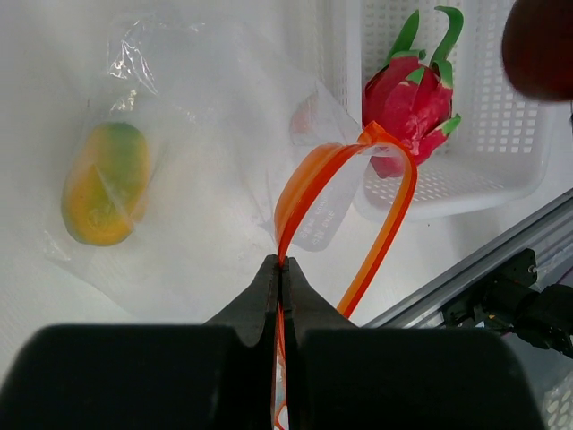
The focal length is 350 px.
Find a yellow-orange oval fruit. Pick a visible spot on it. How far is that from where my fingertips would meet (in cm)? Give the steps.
Where the fingertips would meet: at (283, 263), depth ≈ 14.9 cm
Yellow-orange oval fruit: at (104, 202), depth ≈ 28.4 cm
Forward = object depth − fingertip depth = 28.4 − 14.9 = 13.5 cm
Right of the fingertips ≈ -14.9 cm
Down from the fingertips ≈ -3.3 cm
Total distance = √(forward² + right² + down²) = √(13.5² + (-14.9)² + (-3.3)²) = 20.4 cm
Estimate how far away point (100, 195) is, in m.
0.283
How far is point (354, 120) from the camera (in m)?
0.310
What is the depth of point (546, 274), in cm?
62.7
